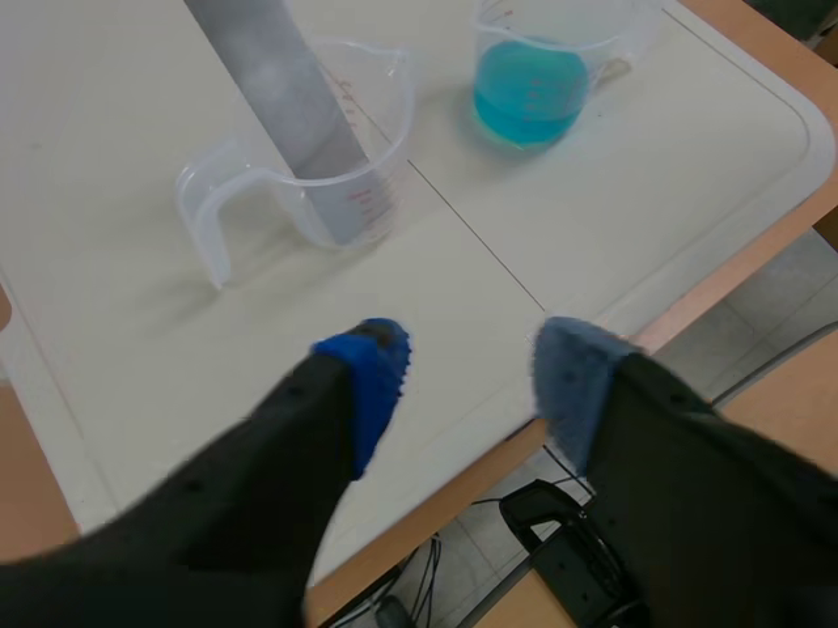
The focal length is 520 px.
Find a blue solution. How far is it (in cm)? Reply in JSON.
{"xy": [530, 90], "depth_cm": 30.9}
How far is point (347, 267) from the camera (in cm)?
31.7
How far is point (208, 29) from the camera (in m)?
0.242
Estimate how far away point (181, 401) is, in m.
0.283
